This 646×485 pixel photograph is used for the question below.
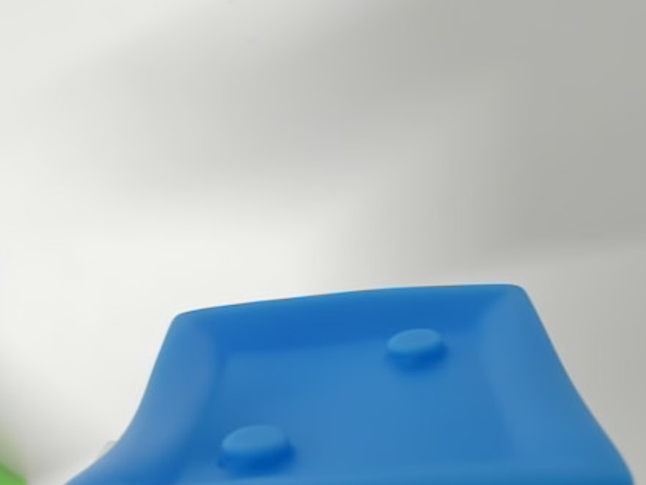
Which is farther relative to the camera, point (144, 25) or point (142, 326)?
point (142, 326)

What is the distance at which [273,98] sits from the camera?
0.673 ft

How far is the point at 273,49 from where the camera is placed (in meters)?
0.202

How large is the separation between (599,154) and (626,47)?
29 millimetres

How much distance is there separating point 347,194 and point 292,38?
0.044 metres

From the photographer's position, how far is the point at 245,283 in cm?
21.9

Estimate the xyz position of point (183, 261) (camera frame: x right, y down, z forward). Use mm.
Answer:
(-40, 6, 219)

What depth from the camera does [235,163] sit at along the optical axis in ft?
0.690

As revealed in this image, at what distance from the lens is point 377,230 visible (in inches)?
8.37

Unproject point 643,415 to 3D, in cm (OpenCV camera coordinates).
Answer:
(9.9, 5.3, 22.2)

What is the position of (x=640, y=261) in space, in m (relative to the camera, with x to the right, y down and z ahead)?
(0.092, 0.005, 0.209)

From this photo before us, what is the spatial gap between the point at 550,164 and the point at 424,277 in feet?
0.156

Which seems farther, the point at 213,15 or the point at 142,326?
the point at 142,326

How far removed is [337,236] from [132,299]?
0.064 metres

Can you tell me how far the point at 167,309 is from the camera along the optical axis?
0.732ft

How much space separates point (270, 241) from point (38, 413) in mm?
92

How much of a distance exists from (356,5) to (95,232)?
3.83 inches

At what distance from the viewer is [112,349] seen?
0.228 meters

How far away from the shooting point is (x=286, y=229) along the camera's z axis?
0.214 metres

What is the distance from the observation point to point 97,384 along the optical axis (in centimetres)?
23.1

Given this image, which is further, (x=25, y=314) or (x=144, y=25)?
(x=25, y=314)
